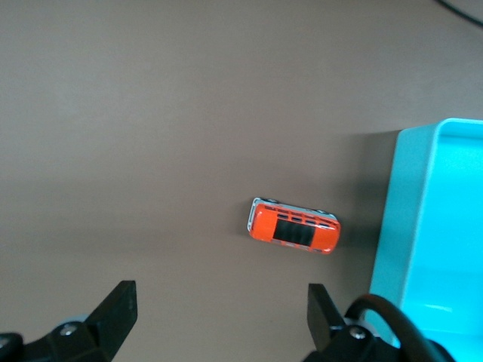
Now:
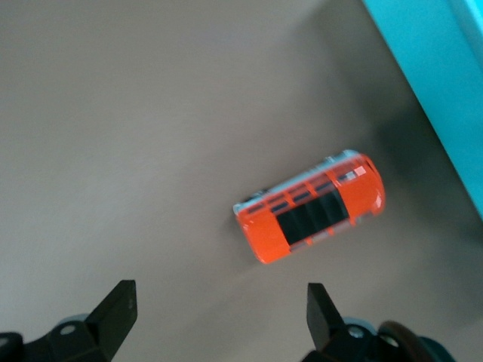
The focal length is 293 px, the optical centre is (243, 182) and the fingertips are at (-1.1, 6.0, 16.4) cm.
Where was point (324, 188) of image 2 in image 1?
[309, 223]
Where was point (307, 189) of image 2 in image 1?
[301, 218]
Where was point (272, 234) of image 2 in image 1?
[269, 226]
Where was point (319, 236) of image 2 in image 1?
[290, 244]
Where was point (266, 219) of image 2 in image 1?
[272, 217]
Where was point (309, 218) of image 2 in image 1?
[292, 232]
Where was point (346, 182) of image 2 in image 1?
[321, 229]
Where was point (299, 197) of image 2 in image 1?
[295, 218]
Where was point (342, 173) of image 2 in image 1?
[322, 223]
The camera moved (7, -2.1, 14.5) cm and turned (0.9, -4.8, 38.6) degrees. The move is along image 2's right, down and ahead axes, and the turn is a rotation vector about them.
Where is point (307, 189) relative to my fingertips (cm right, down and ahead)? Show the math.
In image 1: (301, 218)
Lens distortion: small
Without the rotation = (301, 218) rotated by (-0.9, 4.8, -38.6) degrees = (337, 170)
Disparity in x = 337 − 307 = 30 px
Pixels from centre = 337 − 243 = 94 px
Depth = (focal length × move right − pixels from centre × move ahead) ÷ disparity = (293 × 7 − 94 × 14.5) ÷ 30 = (2051 − 1363) ÷ 30 = 688 ÷ 30 = 22.9 cm
Right of the camera = (x − centre x) × depth ÷ focal length = (307 − 243) × 22.9 ÷ 293 = 5.0 cm
Down from the camera = (y − centre y) × depth ÷ focal length = (189 − 182) × 22.9 ÷ 293 = 0.5 cm
Offset = (right, down, depth) − fingertips = (5.0, 0.5, 22.9) − (-1.1, 6.0, 16.4) = (6.1, -5.5, 6.5) cm
Would the fingertips close on that exact spot? no
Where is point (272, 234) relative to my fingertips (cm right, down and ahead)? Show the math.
In image 1: (269, 226)
Lens distortion: small
Without the rotation = (269, 226) rotated by (-0.9, 4.8, -38.6) degrees = (316, 197)
Disparity in x = 316 − 272 = 44 px
Pixels from centre = 316 − 243 = 73 px
Depth = (focal length × move right − pixels from centre × move ahead) ÷ disparity = (293 × 7 − 73 × 14.5) ÷ 44 = (2051 − 1058.5) ÷ 44 = 992.5 ÷ 44 = 22.6 cm
Right of the camera = (x − centre x) × depth ÷ focal length = (272 − 243) × 22.6 ÷ 293 = 2.2 cm
Down from the camera = (y − centre y) × depth ÷ focal length = (234 − 182) × 22.6 ÷ 293 = 4.0 cm
Offset = (right, down, depth) − fingertips = (2.2, 4.0, 22.6) − (-1.1, 6.0, 16.4) = (3.3, -2.0, 6.2) cm
Would the fingertips close on that exact spot? no
